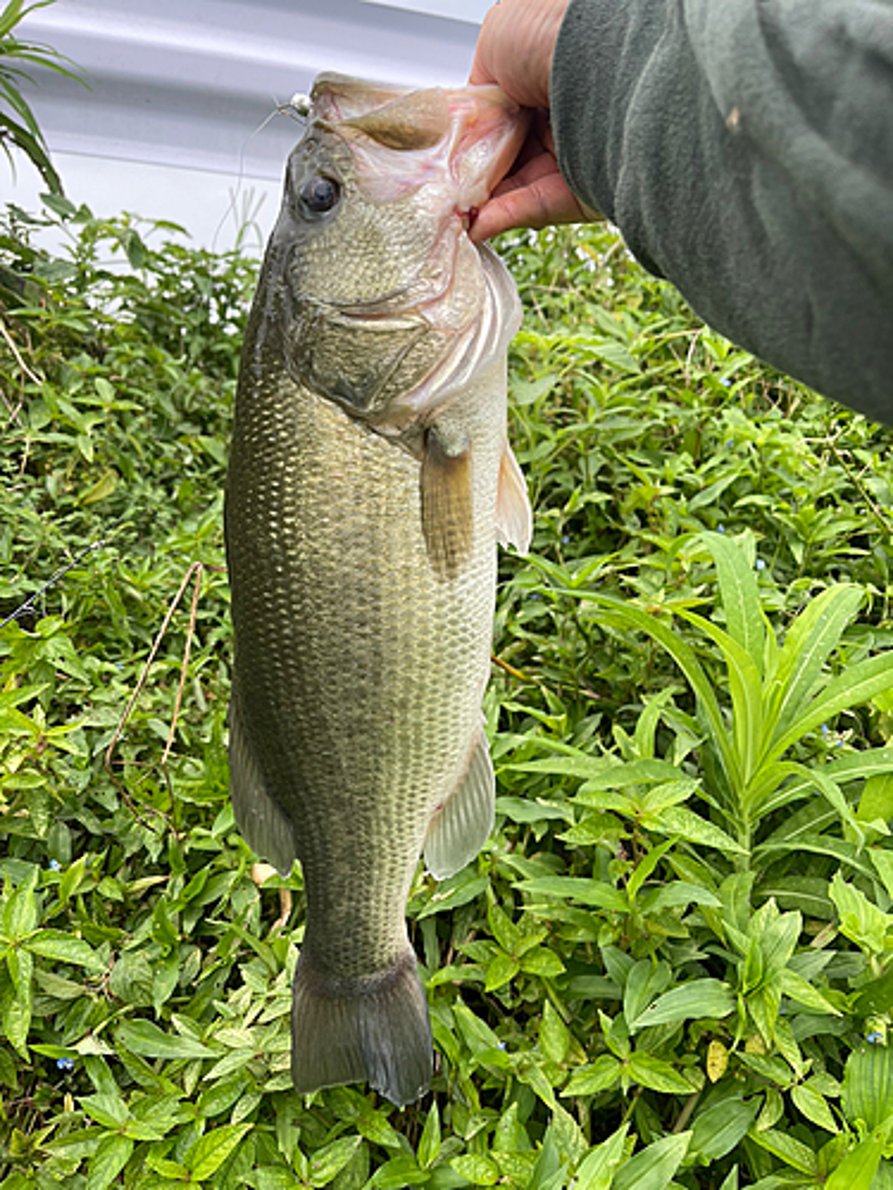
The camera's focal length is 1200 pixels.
Of the green leaf located at (684,665) and the fish located at (375,546), the one farther from the camera is the green leaf.
Going straight from the green leaf located at (684,665) to the fish located at (375,546) covers 0.198 m.
From the viewpoint of this photo, point (360,708) is 0.484 m away.
The distance from the camera to point (494,341) comes out to 0.478 m.
Of point (279,900) and point (791,274), the camera is closer to point (791,274).
